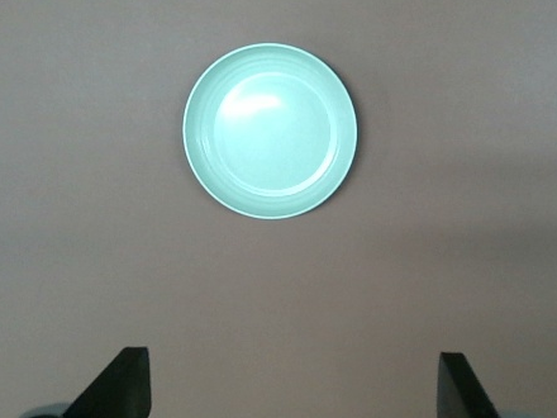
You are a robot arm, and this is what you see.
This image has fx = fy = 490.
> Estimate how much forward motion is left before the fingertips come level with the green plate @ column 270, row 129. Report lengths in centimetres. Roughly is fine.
43
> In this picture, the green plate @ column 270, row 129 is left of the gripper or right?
left
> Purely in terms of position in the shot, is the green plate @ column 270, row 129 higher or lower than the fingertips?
higher
